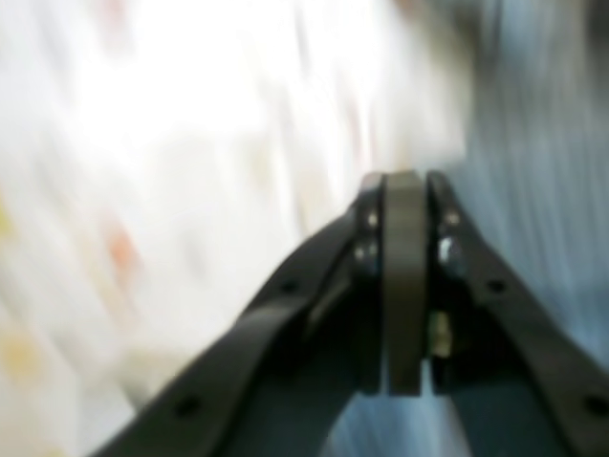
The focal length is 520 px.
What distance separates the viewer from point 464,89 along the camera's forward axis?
0.134 metres

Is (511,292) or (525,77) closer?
(511,292)

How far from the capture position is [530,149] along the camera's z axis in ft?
0.428

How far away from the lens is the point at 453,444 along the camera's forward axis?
0.132 metres

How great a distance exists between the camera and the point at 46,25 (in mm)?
151

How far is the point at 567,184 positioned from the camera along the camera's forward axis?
12.9 centimetres

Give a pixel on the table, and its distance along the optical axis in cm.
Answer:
[63,78], 15.0 cm

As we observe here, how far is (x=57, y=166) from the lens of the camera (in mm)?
150

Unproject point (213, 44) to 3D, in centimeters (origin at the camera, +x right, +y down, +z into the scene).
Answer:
(-2.3, -4.9, 14.6)

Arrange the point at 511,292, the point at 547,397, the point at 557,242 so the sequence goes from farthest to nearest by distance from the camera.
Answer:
the point at 557,242 → the point at 511,292 → the point at 547,397

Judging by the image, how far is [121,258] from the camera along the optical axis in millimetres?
148

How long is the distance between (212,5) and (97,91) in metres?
0.038

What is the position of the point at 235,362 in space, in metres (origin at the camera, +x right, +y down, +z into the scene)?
(-0.009, 0.018, 0.073)

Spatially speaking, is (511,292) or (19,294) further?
(19,294)

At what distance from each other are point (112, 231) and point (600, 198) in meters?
0.130

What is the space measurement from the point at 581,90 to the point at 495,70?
24 mm

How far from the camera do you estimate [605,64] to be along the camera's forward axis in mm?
129

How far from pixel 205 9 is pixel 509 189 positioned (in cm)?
9.4
